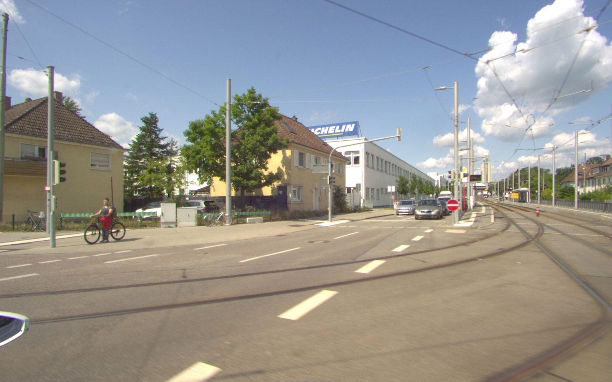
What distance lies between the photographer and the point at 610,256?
832 centimetres

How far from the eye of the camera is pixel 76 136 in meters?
26.2

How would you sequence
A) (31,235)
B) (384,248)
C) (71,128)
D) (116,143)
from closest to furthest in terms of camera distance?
(384,248) → (31,235) → (71,128) → (116,143)

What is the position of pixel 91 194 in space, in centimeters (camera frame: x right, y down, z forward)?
(-1843, -21, 2689)

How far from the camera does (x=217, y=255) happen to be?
9.15 meters

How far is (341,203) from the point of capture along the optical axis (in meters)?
33.6

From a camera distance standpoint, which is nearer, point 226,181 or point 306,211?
point 226,181

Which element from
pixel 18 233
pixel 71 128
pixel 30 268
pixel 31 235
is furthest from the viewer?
pixel 71 128

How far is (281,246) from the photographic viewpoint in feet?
36.3

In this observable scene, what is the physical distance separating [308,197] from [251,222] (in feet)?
29.9

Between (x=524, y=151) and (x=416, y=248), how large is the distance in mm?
24695

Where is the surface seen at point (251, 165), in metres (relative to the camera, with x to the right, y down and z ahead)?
(-3.86, -2.14, 22.21)

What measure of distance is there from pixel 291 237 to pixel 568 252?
9520mm

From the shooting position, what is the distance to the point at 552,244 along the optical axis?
10.5 m

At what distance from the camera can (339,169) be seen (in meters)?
36.3

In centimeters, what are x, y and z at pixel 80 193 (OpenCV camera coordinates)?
(-1886, -30, 2611)

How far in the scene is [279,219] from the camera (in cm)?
2250

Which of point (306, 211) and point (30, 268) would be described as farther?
point (306, 211)

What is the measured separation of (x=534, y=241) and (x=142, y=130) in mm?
49439

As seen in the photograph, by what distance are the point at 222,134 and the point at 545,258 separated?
22.5 m

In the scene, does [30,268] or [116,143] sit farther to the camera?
[116,143]

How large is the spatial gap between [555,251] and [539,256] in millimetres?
1347

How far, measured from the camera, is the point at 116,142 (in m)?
29.1
